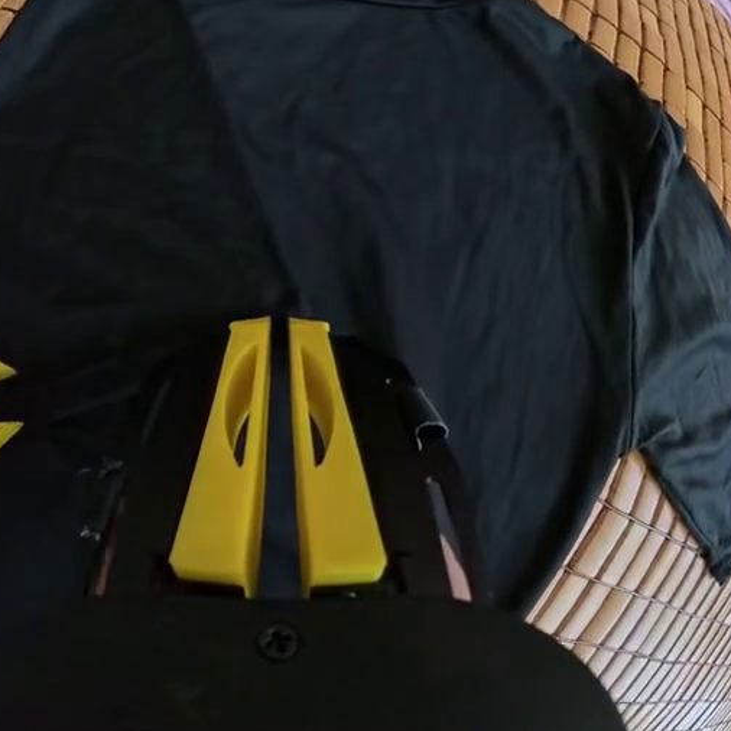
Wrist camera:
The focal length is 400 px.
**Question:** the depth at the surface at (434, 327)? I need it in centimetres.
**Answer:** ~22.3 cm

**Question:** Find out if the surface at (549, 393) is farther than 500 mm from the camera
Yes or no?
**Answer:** no

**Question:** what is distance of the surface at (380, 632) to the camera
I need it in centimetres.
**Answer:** ~5.0 cm

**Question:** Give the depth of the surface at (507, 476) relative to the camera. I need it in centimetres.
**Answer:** ~23.1 cm

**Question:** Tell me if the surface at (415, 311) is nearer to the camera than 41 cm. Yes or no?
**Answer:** yes

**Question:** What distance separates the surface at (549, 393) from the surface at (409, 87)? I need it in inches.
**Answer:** ~8.3 in

